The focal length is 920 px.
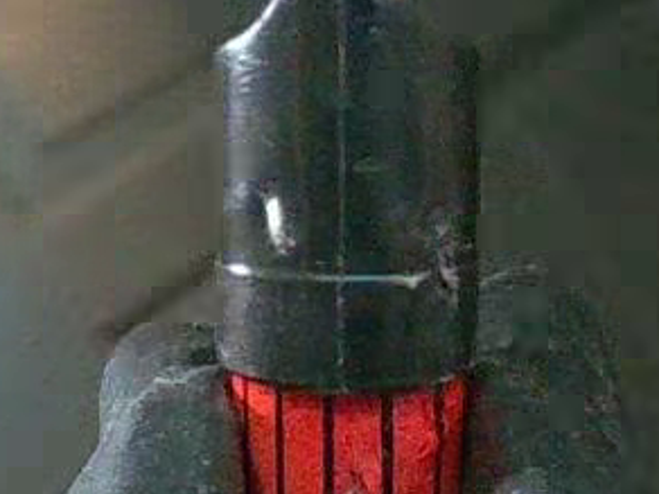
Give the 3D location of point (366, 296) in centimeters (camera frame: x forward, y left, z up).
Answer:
(6.9, -0.3, -0.4)

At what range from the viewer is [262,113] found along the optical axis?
70 mm

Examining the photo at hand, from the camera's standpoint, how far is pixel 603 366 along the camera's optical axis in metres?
0.086

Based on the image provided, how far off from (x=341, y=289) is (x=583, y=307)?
0.035 metres

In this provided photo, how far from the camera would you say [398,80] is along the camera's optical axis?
68 millimetres

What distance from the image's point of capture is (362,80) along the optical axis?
0.222ft

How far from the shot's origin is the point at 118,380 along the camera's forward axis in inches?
3.32

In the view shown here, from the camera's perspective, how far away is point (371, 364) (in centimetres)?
7.0

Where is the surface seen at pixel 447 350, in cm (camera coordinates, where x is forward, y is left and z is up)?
(7.2, -0.9, -0.8)

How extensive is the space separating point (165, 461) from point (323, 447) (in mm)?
13

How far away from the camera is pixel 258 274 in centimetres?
7.2

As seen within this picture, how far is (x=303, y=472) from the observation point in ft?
0.242

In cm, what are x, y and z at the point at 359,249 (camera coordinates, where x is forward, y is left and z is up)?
(6.9, -0.2, 0.0)

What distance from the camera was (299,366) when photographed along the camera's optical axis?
0.233 feet

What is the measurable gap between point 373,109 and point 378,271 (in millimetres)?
12
